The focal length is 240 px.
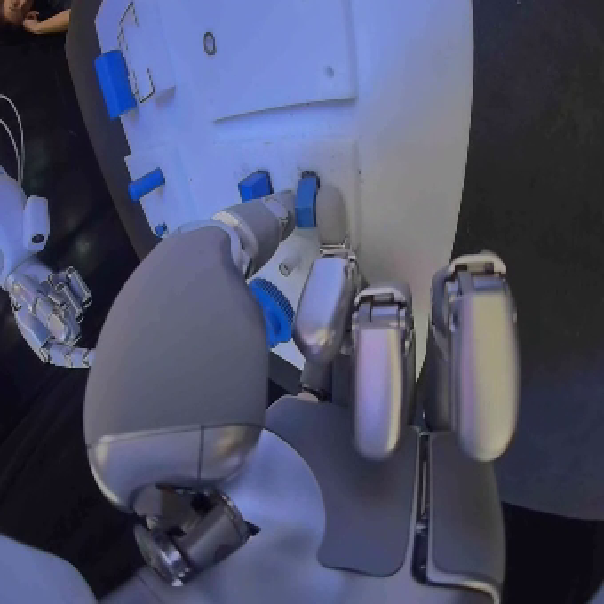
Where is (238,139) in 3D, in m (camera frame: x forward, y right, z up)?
(0.144, -0.042, 0.087)

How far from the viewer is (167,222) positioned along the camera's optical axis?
27.0 centimetres

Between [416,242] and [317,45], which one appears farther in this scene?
[416,242]

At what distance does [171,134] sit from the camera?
0.612 feet

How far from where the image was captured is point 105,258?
36.45 inches

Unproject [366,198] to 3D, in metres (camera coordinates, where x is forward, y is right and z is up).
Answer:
(0.120, 0.035, 0.043)

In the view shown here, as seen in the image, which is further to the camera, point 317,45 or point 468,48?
point 317,45

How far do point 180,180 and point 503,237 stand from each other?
0.26 metres

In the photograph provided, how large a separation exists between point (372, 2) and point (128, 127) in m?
0.32

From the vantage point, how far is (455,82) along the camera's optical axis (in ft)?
0.22

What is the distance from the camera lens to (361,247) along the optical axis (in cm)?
14.1

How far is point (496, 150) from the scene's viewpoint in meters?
0.07

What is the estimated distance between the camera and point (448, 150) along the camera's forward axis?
8.5 cm

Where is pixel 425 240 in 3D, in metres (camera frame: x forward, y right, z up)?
(0.115, 0.065, 0.024)

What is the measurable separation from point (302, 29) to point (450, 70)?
0.216 ft

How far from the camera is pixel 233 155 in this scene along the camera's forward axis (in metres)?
0.15

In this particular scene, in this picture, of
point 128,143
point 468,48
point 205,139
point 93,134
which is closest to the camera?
point 468,48

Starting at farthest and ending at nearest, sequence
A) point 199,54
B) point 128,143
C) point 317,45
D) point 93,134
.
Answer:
point 93,134 → point 128,143 → point 199,54 → point 317,45

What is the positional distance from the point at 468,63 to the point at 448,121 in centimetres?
2.2

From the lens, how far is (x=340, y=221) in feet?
0.40

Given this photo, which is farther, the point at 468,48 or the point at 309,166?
the point at 309,166

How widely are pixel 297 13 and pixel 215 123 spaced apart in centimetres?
9.6

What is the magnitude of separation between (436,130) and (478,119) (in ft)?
0.06
